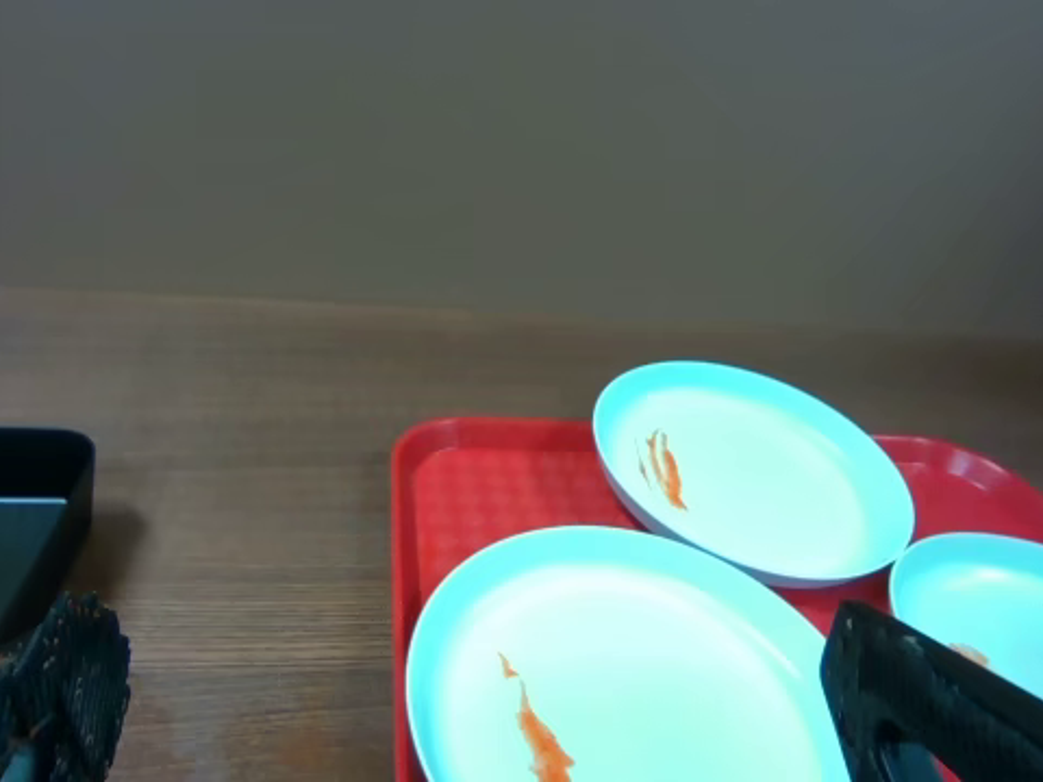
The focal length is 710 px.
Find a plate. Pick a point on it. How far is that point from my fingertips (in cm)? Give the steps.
Where the fingertips would meet: at (468, 642), depth ≈ 9.5 cm
Plate: at (750, 476), depth ≈ 43.2 cm
Forward = object depth - fingertip depth = 43.2 - 9.5 = 33.7 cm
Right of the fingertips ≈ 16.9 cm
Down from the fingertips ≈ 1.8 cm
Straight-line distance = sqrt(forward^2 + right^2 + down^2) = sqrt(33.7^2 + 16.9^2 + 1.8^2) = 37.7 cm
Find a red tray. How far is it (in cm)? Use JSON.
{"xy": [496, 476], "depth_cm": 41.0}
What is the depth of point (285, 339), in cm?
53.2
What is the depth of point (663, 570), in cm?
33.6
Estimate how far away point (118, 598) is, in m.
0.304
